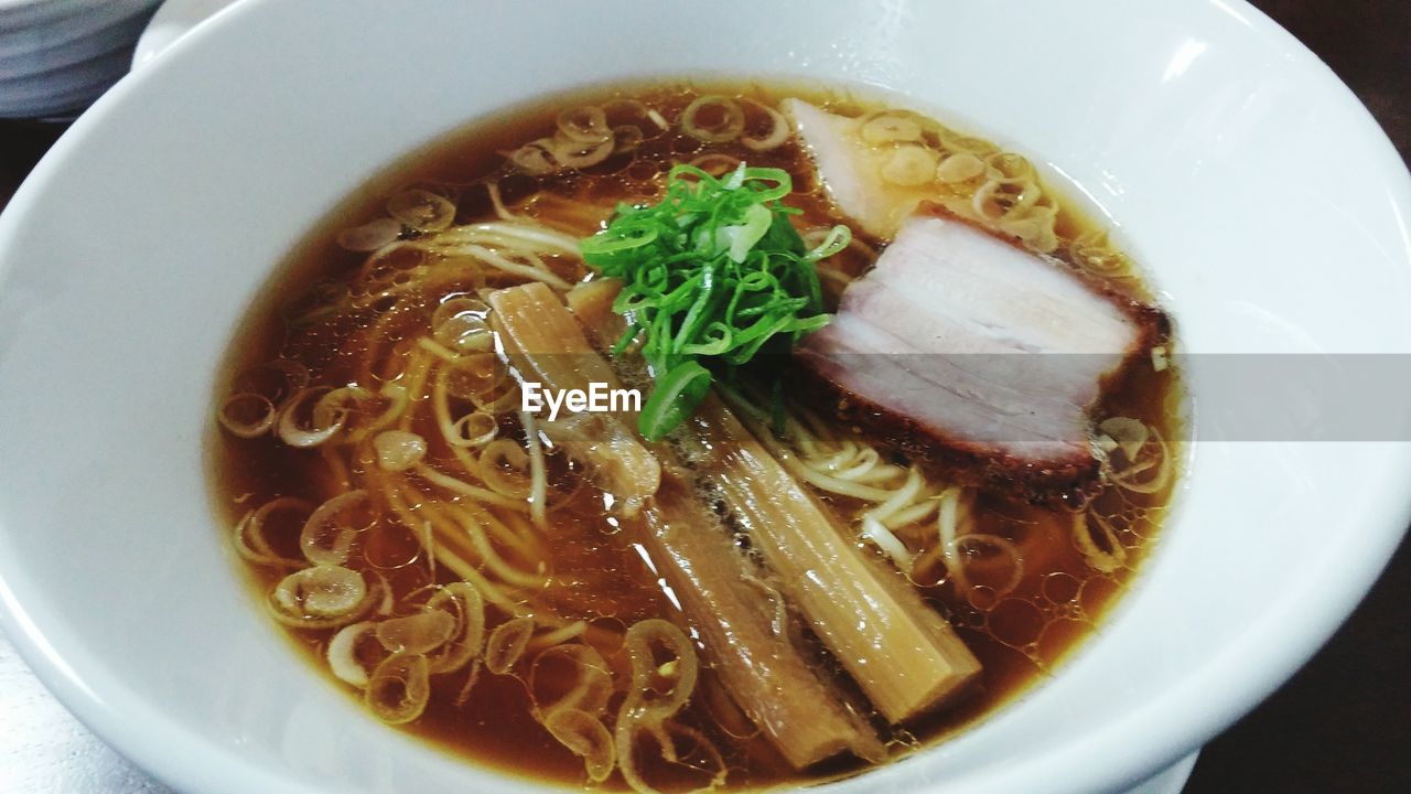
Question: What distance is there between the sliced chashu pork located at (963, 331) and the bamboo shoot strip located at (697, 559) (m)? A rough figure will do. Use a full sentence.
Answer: Measured point to point, the sliced chashu pork located at (963, 331) and the bamboo shoot strip located at (697, 559) are 0.06m apart.

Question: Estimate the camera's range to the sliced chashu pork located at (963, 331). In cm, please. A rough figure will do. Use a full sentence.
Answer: The sliced chashu pork located at (963, 331) sits 23cm from the camera.

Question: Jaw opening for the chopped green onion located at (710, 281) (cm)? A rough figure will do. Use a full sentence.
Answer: The estimated width of the chopped green onion located at (710, 281) is 4cm.

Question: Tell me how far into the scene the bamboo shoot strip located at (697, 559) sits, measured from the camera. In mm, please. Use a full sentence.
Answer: In this image, the depth of the bamboo shoot strip located at (697, 559) is roughly 206mm.

